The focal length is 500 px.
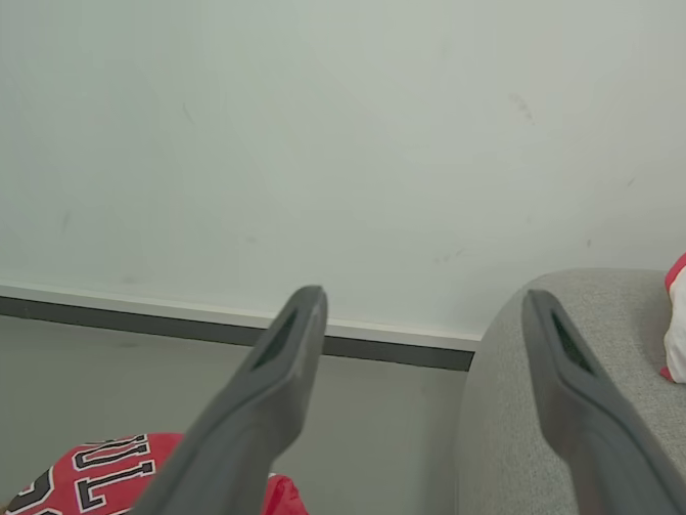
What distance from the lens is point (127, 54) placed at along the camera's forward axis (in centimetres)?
67.5

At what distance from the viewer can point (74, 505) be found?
44.0 cm

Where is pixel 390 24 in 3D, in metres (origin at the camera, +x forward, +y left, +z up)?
(0.589, -0.054, 0.275)

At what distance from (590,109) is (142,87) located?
1.870ft

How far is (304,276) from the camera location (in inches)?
30.70

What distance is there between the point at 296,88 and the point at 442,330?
41.3cm

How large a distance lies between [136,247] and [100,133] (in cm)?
17.3

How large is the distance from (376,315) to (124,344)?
41.4cm

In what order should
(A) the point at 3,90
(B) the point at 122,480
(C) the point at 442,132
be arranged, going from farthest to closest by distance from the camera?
(A) the point at 3,90 → (C) the point at 442,132 → (B) the point at 122,480

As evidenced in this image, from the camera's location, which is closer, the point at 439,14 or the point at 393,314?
the point at 439,14

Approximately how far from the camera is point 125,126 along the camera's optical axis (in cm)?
72.3

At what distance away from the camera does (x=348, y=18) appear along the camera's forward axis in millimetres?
597

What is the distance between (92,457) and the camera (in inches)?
18.32

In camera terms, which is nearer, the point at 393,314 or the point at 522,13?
the point at 522,13

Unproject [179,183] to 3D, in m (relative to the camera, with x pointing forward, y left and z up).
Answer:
(0.748, 0.227, 0.103)

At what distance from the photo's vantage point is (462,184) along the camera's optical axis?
0.661m

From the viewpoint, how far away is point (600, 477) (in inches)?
2.40

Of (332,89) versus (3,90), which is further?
(3,90)

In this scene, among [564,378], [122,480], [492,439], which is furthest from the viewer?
[122,480]

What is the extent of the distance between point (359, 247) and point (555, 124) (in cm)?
31.9

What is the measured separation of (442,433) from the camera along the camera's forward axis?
0.699 metres

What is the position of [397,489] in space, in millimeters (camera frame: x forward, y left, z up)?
(622, -66, -295)

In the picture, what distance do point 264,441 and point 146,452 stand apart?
441 mm
